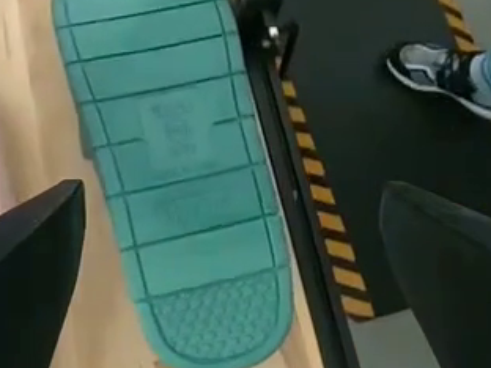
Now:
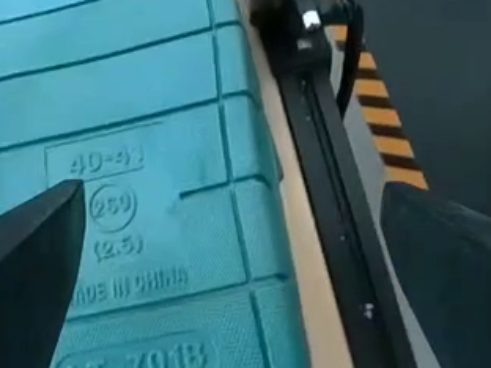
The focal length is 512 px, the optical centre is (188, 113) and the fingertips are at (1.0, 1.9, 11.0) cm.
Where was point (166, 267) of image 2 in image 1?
[207, 158]
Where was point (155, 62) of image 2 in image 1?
[191, 52]
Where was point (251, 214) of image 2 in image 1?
[250, 133]
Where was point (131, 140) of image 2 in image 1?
[183, 96]
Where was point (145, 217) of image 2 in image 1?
[195, 135]
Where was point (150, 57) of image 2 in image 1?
[188, 49]
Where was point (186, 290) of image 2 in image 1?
[218, 169]
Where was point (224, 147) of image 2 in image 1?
[234, 100]
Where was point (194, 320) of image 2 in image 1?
[223, 183]
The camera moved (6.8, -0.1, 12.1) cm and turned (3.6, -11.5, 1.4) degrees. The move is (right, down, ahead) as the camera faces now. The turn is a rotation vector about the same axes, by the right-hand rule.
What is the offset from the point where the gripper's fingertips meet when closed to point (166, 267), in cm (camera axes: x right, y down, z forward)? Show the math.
In image 1: (207, 158)
Lens distortion: small
With the camera's turn undone = (207, 158) rotated by (-3.6, 11.5, -1.4) degrees = (314, 191)
Shift in x = 314 - 166 = 148 px
Pixels from centre = 314 - 188 = 126 px
Depth = (focal length * move right - pixels from centre * move ahead) / shift = (512 * 6.8 - 126 * 12.1) / 148 = (3481.6 - 1524.6) / 148 = 1957 / 148 = 13.2 cm
Right of the camera = (x - centre x) * depth / focal length = (166 - 188) * 13.2 / 512 = -0.6 cm
Down from the camera = (y - centre y) * depth / focal length = (267 - 113) * 13.2 / 512 = 4.0 cm
From the fingertips = (right, down, depth) - fingertips = (-0.6, 4.0, 13.2) - (1.0, 1.9, 11.0) = (-1.6, 2.1, 2.2) cm
Is that point where the fingertips would close? no
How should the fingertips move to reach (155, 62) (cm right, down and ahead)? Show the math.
In image 1: (191, 52)
Lens distortion: small
With the camera's turn undone = (191, 52) rotated by (-3.6, 11.5, -1.4) degrees = (294, 82)
Shift in x = 294 - 155 = 139 px
Pixels from centre = 294 - 188 = 106 px
Depth = (focal length * move right - pixels from centre * move ahead) / shift = (512 * 6.8 - 106 * 12.1) / 139 = (3481.6 - 1282.6) / 139 = 2199 / 139 = 15.8 cm
Right of the camera = (x - centre x) * depth / focal length = (155 - 188) * 15.8 / 512 = -1.0 cm
Down from the camera = (y - centre y) * depth / focal length = (62 - 113) * 15.8 / 512 = -1.6 cm
From the fingertips = (right, down, depth) - fingertips = (-1.0, -1.6, 15.8) - (1.0, 1.9, 11.0) = (-2.0, -3.5, 4.8) cm
Is that point where the fingertips would close? no
